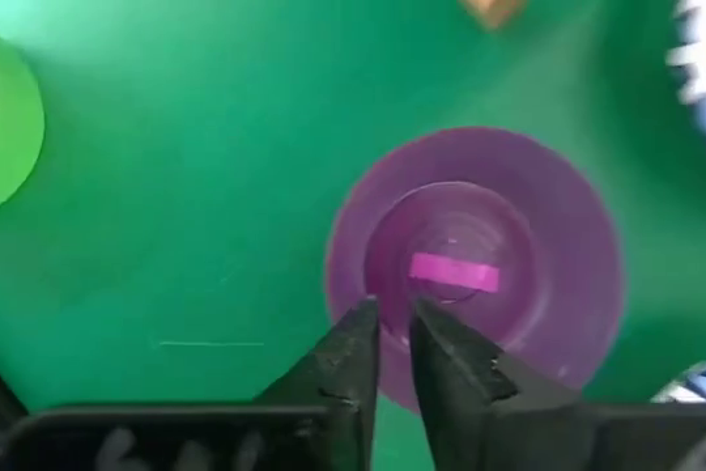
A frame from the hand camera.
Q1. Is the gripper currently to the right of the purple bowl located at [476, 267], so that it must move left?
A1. nope

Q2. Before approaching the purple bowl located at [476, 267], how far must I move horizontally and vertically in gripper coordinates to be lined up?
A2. 1.9 inches to the right / 1.0 inches down

